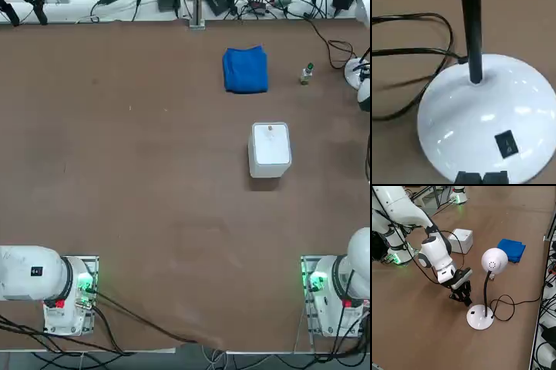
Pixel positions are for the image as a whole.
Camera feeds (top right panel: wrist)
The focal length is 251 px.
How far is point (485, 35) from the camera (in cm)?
28.6
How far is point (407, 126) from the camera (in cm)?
24.3
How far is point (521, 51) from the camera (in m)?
0.280
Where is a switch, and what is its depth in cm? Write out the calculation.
Position in the image: (506, 144)
Endpoints: (502, 133), (510, 155)
Size in pixels = √((510 - 502)² + (155 - 133)²) = 23 px
Physical size ≈ 2.1 cm
Distance from the camera = focal length × physical size / size in pixels = 251 × 2.1 / 23 = 22.9 cm
